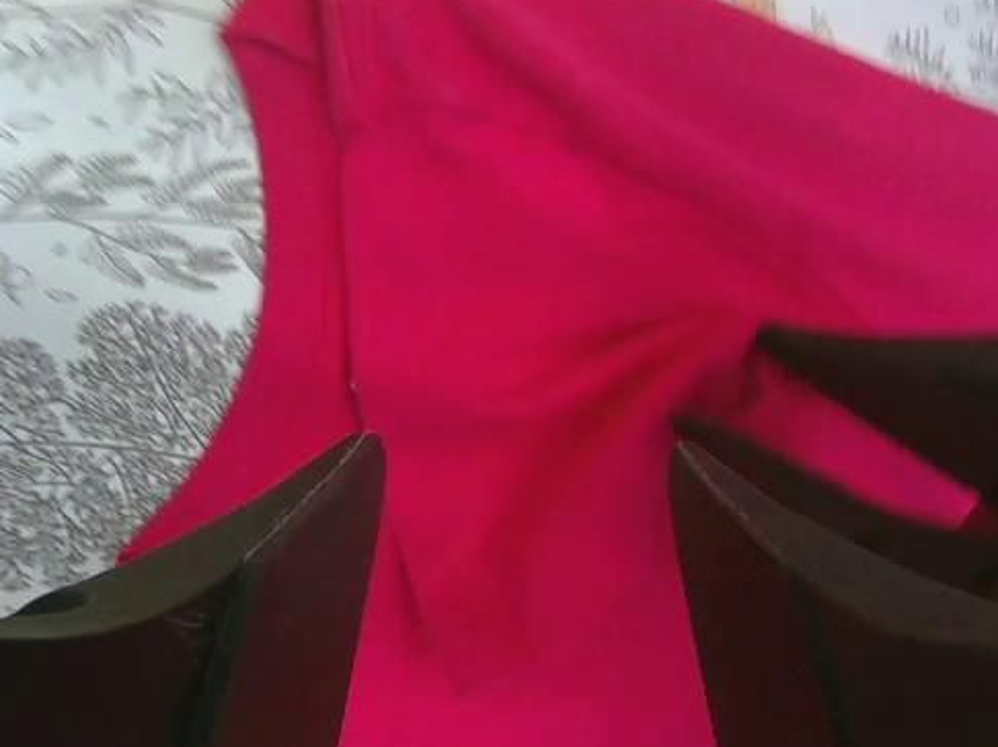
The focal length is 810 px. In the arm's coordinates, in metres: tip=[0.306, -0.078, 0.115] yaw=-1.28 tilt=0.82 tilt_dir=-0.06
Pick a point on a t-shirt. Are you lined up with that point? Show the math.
T-shirt: pixel (561, 228)
Where the gripper would land if lowered vertically: (415, 386)
Error right in the picture ≈ 0.044 m
Error up in the picture ≈ 0.046 m
Picture right, in the arm's axes = (cos(yaw), sin(yaw)) = (cos(-1.28), sin(-1.28)) = (0.287, -0.958)
Picture up, in the arm's axes = (-sin(yaw), cos(yaw)) = (0.958, 0.287)
Move = error right × picture right + error up × picture up = 0.044 × (0.287, -0.958) + 0.046 × (0.958, 0.287) = (0.057, -0.029) m
Goal = tip + move = (0.306, -0.078) + (0.057, -0.029) = (0.363, -0.107) m
Distance to move = √(0.057² + (-0.029)²) = 0.064 m
Lined up (within 0.02 m)? 0.064 ≥ 0.02, so no
